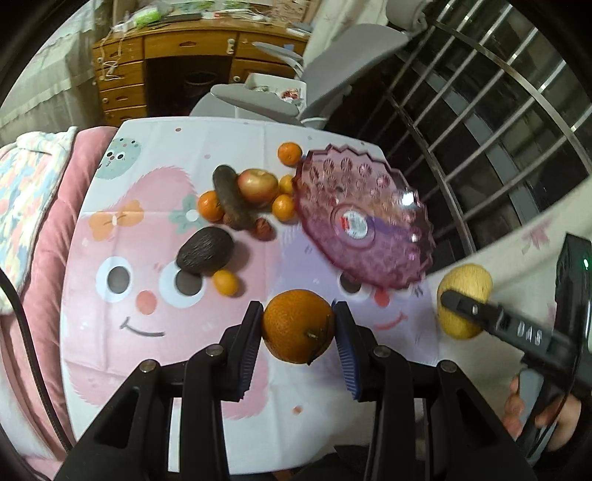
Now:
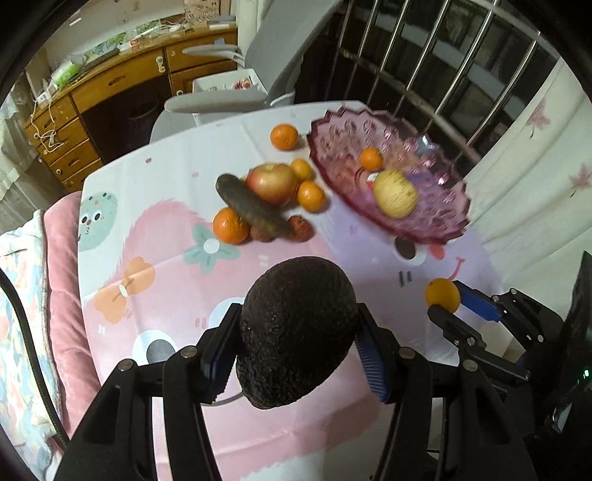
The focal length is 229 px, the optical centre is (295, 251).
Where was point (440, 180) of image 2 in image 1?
[413, 237]
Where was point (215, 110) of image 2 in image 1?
[250, 109]
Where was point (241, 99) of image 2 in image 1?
[275, 108]
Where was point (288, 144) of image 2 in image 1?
[289, 161]
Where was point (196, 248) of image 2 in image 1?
[181, 212]
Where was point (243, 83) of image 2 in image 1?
[292, 92]
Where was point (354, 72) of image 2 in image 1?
[392, 119]
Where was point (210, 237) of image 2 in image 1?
[194, 208]
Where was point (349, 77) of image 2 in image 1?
[385, 122]
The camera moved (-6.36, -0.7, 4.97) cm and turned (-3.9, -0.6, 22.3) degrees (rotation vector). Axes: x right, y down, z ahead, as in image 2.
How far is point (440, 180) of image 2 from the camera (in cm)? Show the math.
In image 1: (413, 237)
Lens distortion: too large to triangulate
Depth: about 33.3 cm
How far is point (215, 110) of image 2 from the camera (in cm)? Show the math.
In image 1: (250, 109)
Lens distortion: too large to triangulate
Depth: about 41.4 cm
